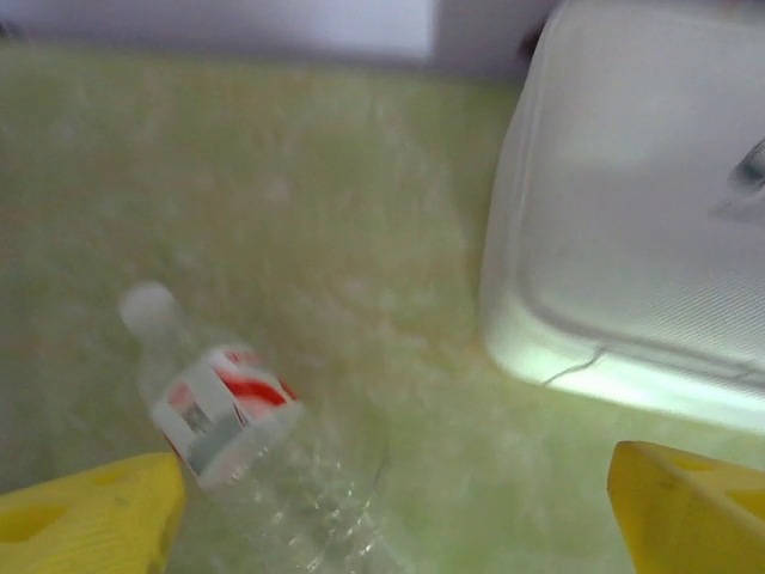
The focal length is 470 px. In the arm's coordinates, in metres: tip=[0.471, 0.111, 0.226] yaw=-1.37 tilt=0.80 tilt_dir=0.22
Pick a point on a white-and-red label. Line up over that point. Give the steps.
White-and-red label: at (227, 409)
Where the gripper would land: (402, 466)
Gap right in the picture: about -0.088 m
Gap up in the picture: about 0.029 m
Picture right, in the arm's axes = (cos(yaw), sin(yaw)) = (cos(-1.37), sin(-1.37)) = (0.199, -0.980)
Picture up, in the arm's axes = (-sin(yaw), cos(yaw)) = (0.980, 0.199)
Move = gap right * picture right + gap up * picture up = -0.088 * (0.199, -0.980) + 0.029 * (0.980, 0.199) = (0.011, 0.092) m
Target = tip + move = (0.471, 0.111) + (0.011, 0.092) = (0.482, 0.203) m
Length of the move = sqrt(0.011^2 + 0.092^2) = 0.093 m
Lined up to begin with (within 0.02 m)? 0.093 >= 0.02, so no
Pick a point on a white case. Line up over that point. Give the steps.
White case: at (623, 281)
Where the gripper would land: (402, 466)
Gap right in the picture: about 0.110 m
Gap up in the picture: about 0.082 m
Picture right, in the arm's axes = (cos(yaw), sin(yaw)) = (cos(-1.37), sin(-1.37)) = (0.199, -0.980)
Picture up, in the arm's axes = (-sin(yaw), cos(yaw)) = (0.980, 0.199)
Move = gap right * picture right + gap up * picture up = 0.110 * (0.199, -0.980) + 0.082 * (0.980, 0.199) = (0.102, -0.091) m
Target = tip + move = (0.471, 0.111) + (0.102, -0.091) = (0.573, 0.020) m
Length of the move = sqrt(0.102^2 + (-0.091)^2) = 0.137 m
Lined up to begin with (within 0.02 m)? 0.137 >= 0.02, so no
